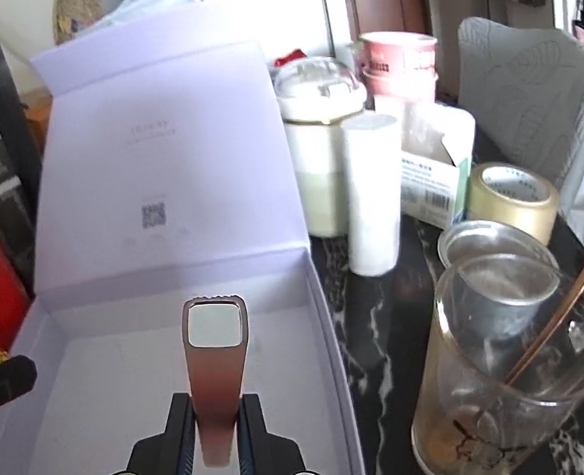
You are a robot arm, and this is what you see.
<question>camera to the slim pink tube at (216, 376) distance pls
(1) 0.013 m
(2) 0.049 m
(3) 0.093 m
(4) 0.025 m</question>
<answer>3</answer>
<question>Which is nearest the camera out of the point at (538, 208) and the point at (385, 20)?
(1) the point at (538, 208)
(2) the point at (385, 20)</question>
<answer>1</answer>
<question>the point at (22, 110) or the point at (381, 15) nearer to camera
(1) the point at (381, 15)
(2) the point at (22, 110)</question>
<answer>2</answer>
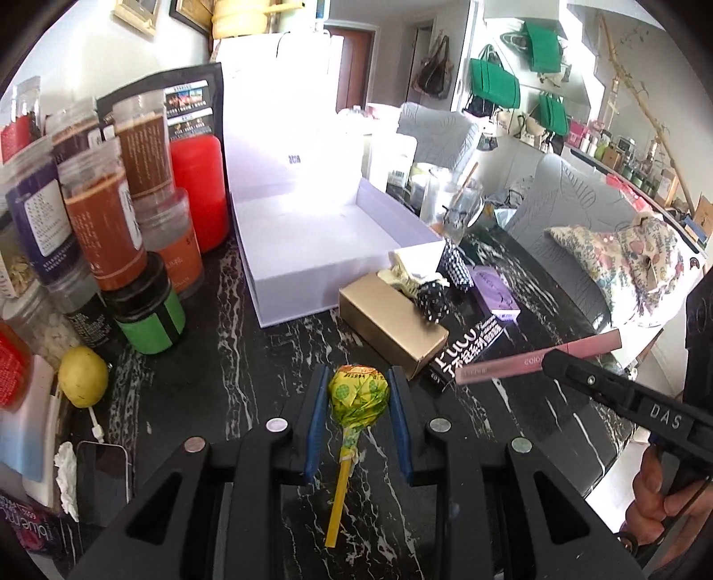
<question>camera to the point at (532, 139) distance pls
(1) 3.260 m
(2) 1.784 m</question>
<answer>2</answer>
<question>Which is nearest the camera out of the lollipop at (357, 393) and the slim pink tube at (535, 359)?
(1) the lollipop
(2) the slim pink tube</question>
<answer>1</answer>
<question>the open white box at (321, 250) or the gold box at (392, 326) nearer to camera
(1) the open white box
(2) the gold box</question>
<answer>2</answer>
